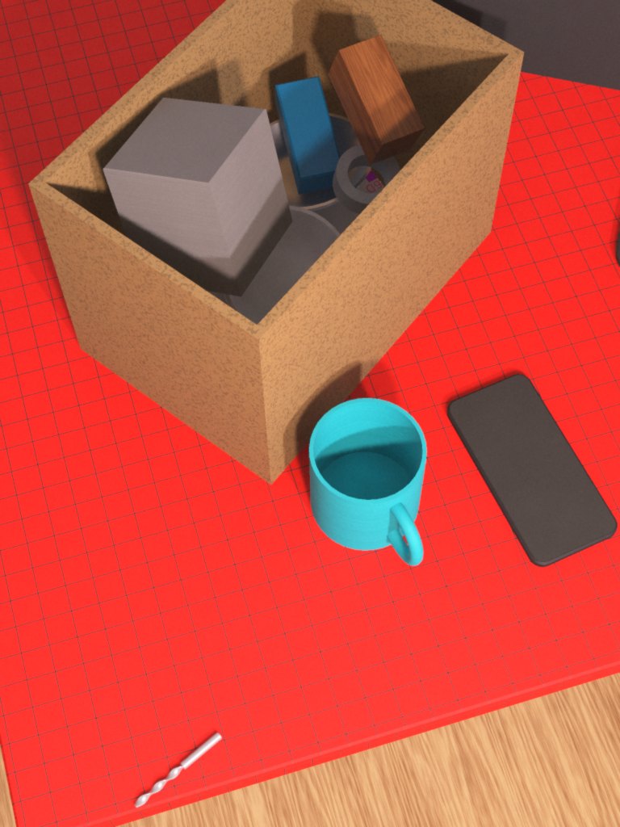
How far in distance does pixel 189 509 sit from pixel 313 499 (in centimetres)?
10.2

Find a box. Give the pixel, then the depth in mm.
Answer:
[203, 191], 886 mm

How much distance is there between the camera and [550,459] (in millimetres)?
1046

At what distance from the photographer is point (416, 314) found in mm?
1110

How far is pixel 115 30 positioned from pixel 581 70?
459 millimetres

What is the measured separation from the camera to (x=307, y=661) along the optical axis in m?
0.981

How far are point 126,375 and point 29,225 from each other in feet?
0.598

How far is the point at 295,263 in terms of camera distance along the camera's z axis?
105.1 cm

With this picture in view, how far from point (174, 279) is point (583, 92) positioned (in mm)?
527

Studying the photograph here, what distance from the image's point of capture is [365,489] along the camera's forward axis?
1040 millimetres

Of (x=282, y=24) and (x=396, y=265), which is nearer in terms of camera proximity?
(x=396, y=265)

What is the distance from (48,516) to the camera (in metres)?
1.036

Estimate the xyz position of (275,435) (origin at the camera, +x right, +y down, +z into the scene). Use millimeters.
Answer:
(-25, 16, 988)

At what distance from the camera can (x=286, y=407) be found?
971 millimetres

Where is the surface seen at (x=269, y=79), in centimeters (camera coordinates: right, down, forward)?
(-3.3, -27.0, 109.3)

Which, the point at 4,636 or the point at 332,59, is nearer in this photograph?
the point at 4,636

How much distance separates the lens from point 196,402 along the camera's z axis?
101.7cm

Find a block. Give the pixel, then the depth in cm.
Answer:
[307, 133], 104.1 cm

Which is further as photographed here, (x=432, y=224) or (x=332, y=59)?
(x=332, y=59)
